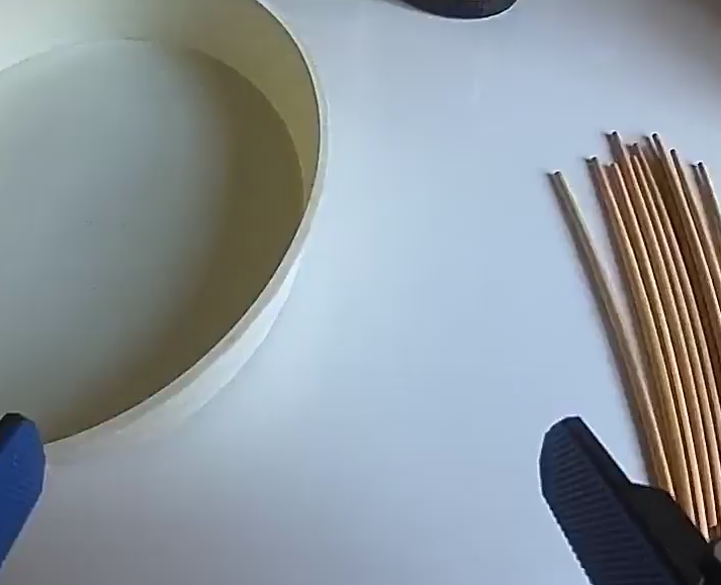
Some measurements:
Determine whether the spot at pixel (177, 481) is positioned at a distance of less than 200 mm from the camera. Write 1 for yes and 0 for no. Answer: 0
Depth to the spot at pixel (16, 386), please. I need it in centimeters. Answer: 25.2 cm
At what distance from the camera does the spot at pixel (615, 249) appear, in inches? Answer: 12.9 in
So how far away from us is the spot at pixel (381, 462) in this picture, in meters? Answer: 0.274 m
